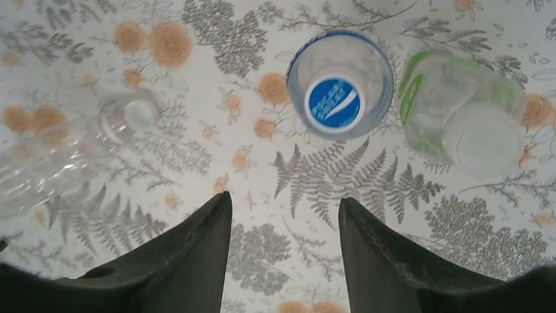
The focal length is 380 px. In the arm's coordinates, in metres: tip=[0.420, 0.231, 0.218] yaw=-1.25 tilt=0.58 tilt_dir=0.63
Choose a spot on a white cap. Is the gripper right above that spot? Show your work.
White cap: pixel (482, 137)
Where the gripper would land: (333, 104)
Offset right in the image ≈ 0.082 m
Offset up in the image ≈ 0.017 m, ignoring height (the point only appears below the landing spot because of the viewpoint)
Image right, in the arm's axes = (cos(yaw), sin(yaw)) = (cos(-1.25), sin(-1.25)) = (0.315, -0.949)
Image up, in the arm's axes = (-sin(yaw), cos(yaw)) = (0.949, 0.315)
Move = offset right × image right + offset up × image up = 0.082 × (0.315, -0.949) + 0.017 × (0.949, 0.315) = (0.042, -0.072) m
New position = tip + move = (0.420, 0.231) + (0.042, -0.072) = (0.462, 0.159) m
Length of the move = √(0.042² + (-0.072)²) = 0.083 m
Lined up (within 0.02 m)? 0.083 ≥ 0.02, so no
